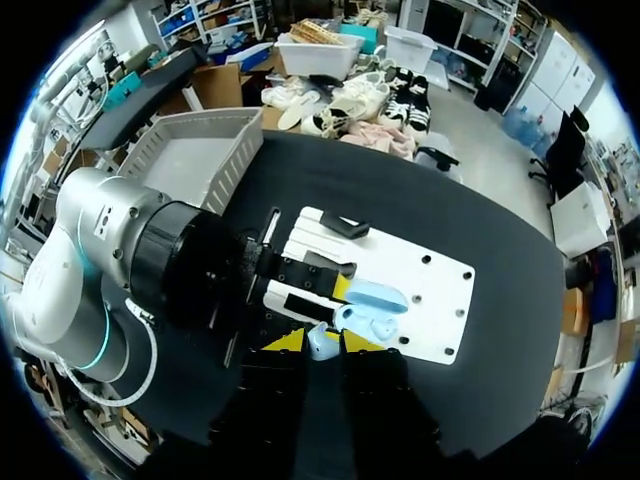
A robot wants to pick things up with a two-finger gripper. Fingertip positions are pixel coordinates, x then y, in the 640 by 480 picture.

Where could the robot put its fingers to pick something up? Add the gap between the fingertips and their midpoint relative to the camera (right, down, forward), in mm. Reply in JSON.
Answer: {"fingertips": [[338, 243], [348, 217]], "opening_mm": 42, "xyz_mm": [27, -30, 298]}

